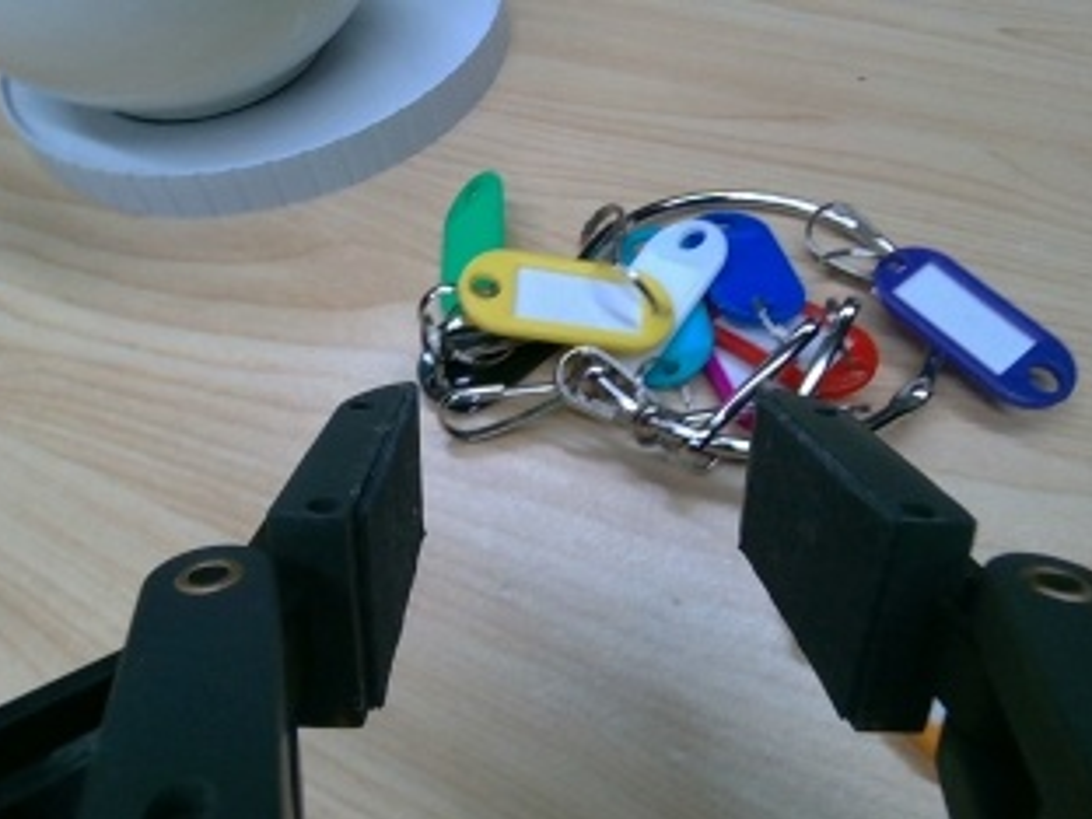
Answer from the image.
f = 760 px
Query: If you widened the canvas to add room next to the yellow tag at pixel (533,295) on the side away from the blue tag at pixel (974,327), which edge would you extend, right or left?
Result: Left.
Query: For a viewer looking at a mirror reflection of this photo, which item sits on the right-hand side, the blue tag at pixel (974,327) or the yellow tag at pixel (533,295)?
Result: The yellow tag.
